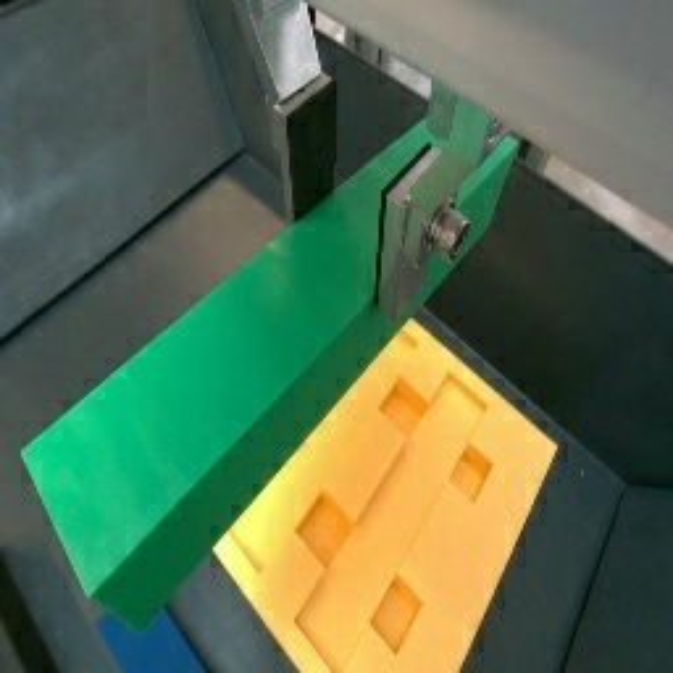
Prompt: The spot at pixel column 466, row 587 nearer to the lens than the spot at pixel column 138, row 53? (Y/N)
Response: Y

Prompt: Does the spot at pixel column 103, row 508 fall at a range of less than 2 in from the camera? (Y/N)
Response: N

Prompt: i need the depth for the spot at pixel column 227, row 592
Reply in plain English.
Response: The depth is 13.1 in.

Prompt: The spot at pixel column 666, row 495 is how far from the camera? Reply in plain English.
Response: Estimated at 13.7 in.

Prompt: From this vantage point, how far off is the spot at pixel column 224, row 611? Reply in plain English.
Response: 12.9 in.

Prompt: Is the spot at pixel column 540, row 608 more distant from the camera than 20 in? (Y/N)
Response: N

